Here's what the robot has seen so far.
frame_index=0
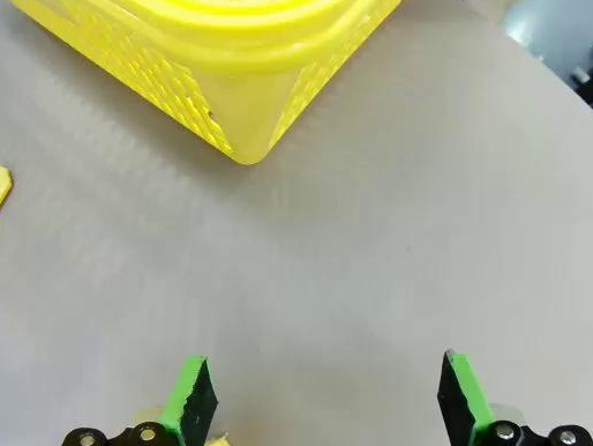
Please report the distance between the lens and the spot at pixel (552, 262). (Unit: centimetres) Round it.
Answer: 27 cm
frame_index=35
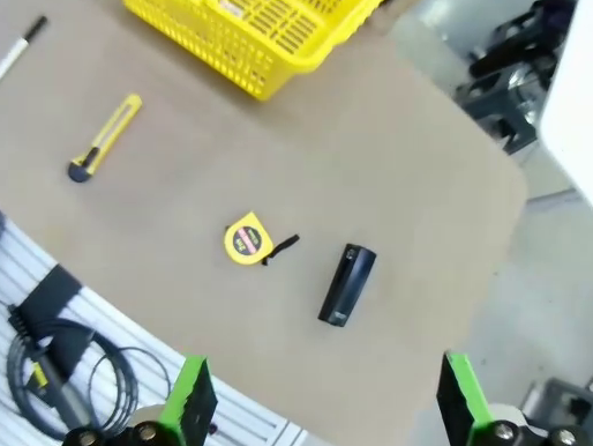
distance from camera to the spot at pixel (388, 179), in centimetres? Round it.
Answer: 64 cm
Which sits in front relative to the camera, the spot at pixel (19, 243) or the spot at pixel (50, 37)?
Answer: the spot at pixel (50, 37)
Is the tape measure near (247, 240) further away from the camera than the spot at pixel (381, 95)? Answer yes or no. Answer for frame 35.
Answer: no
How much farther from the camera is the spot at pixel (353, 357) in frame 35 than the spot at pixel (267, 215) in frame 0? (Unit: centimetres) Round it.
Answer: 33 cm
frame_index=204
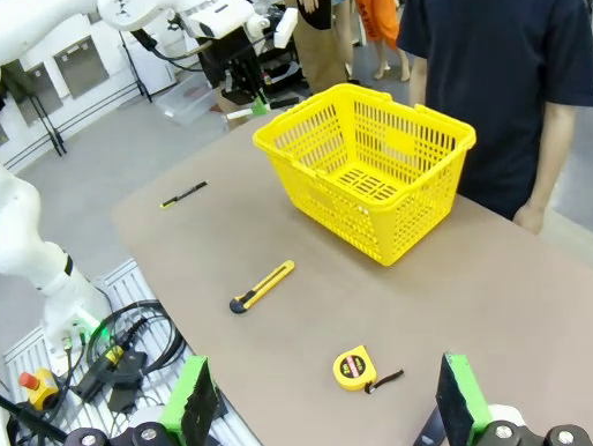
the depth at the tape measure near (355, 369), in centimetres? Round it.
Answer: 59 cm
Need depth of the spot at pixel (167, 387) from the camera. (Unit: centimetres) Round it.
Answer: 82 cm
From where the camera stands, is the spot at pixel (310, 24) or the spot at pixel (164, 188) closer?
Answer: the spot at pixel (164, 188)
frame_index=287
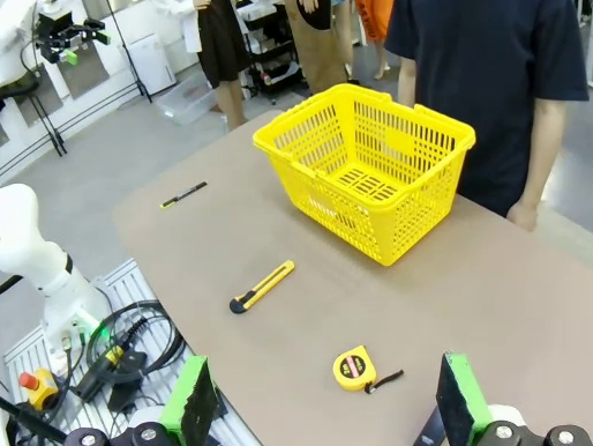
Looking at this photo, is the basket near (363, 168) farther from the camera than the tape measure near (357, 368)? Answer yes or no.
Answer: yes
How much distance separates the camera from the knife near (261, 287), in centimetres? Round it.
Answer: 76 cm
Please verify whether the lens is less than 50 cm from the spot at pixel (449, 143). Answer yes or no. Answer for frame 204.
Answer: no
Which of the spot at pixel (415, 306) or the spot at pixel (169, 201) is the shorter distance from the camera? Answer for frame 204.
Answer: the spot at pixel (415, 306)
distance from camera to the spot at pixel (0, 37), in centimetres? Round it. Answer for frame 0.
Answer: 28 cm
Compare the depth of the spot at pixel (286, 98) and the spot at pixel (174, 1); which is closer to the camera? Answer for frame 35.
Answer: the spot at pixel (174, 1)
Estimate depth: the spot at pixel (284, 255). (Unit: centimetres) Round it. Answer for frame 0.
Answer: 26 cm
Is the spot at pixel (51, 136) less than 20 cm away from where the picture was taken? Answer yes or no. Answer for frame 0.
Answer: no
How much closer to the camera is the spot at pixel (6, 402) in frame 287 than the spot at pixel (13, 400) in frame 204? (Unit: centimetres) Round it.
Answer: 37 cm
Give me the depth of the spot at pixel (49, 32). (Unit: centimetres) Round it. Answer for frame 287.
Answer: 70 cm
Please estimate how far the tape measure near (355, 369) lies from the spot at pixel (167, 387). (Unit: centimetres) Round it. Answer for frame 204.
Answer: 45 cm
